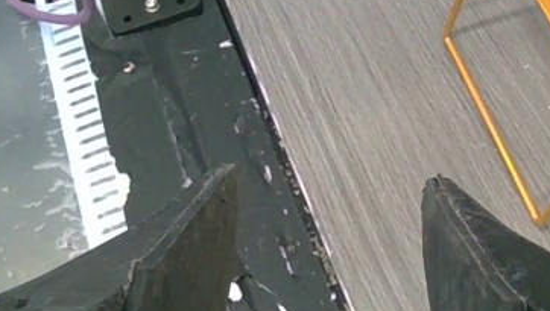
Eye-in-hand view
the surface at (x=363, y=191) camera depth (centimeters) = 41.1
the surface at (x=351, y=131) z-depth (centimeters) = 43.1
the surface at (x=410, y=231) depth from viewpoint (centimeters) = 39.6
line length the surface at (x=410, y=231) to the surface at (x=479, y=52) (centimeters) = 14.1
